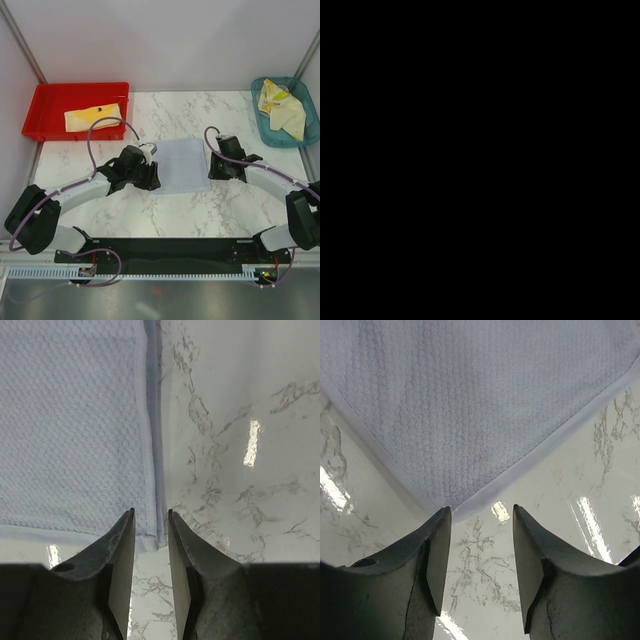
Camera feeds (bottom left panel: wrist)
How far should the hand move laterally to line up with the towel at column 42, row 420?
Left by 0.076 m.
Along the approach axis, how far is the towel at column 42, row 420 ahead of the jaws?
Around 0.071 m.
